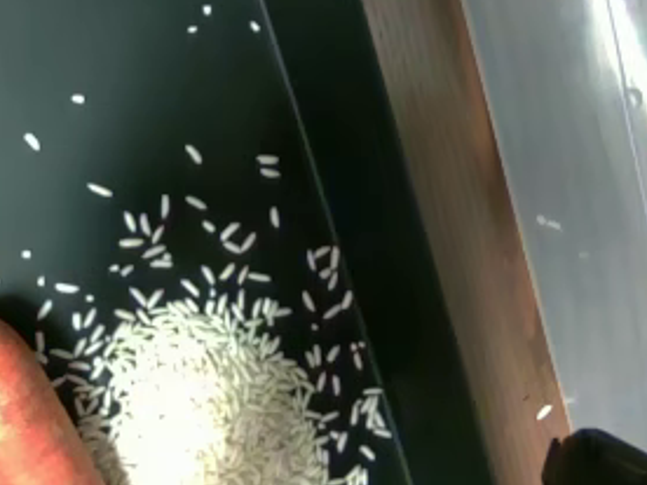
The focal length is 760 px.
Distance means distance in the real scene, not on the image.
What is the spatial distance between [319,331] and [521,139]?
90mm

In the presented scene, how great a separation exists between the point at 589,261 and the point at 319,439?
0.332 ft

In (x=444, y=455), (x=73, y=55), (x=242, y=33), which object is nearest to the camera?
(x=73, y=55)

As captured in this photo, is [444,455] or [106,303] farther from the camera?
[444,455]

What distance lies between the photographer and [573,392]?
291mm

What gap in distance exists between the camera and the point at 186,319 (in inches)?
9.13

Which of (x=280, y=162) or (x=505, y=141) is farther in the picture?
(x=505, y=141)

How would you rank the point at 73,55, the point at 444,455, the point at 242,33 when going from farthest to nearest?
the point at 444,455 → the point at 242,33 → the point at 73,55

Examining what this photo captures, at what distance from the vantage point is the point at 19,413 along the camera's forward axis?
0.617 ft

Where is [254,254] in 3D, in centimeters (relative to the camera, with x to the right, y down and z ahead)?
(-2.2, 0.4, 23.9)

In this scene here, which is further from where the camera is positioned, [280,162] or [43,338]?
[280,162]

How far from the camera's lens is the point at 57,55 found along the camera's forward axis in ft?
0.672

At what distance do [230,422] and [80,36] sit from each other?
12.7 cm

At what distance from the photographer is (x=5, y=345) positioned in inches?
7.48

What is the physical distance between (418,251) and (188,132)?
0.076m

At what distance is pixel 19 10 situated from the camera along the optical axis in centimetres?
19.9

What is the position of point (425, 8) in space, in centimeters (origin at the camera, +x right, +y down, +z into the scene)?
(3.2, -7.7, 25.5)

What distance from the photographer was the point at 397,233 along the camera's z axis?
0.231 metres

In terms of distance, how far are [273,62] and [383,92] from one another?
41 millimetres

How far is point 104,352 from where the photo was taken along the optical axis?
0.223m

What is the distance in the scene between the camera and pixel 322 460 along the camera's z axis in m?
0.259

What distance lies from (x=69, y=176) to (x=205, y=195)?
42 millimetres

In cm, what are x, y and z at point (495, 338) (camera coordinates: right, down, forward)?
(5.9, 3.4, 28.6)
